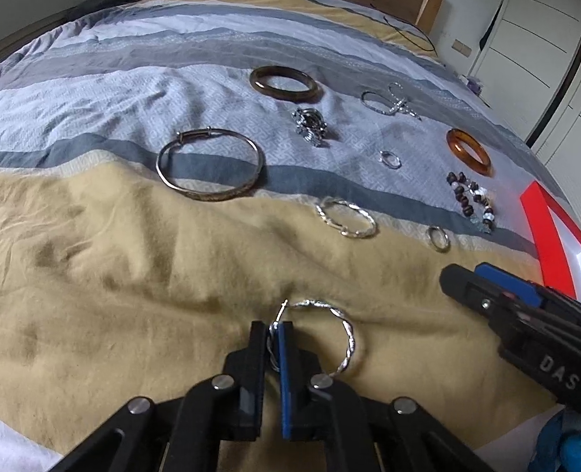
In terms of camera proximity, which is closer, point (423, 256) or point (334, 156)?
point (423, 256)

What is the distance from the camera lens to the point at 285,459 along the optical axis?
76 millimetres

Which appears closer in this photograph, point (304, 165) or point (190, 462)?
point (190, 462)

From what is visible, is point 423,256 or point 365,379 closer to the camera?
point 365,379

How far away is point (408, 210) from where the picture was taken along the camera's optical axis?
18.4cm

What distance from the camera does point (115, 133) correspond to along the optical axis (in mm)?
162

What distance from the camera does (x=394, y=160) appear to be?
0.222 meters

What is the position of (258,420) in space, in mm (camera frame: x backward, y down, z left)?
(-61, 50, 8)

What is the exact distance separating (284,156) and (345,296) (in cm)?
10.6

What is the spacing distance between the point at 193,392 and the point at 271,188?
0.122 metres

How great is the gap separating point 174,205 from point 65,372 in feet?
0.309

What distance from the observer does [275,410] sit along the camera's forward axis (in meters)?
0.087

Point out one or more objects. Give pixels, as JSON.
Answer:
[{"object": "twisted silver hoop", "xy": [331, 336]}]

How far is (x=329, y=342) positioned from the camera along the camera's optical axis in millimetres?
109

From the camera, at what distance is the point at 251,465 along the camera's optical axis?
0.073 m

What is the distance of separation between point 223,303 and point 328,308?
0.046m

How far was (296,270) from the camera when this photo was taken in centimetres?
12.3

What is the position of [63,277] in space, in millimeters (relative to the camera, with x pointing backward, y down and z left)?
(-95, 17, 108)
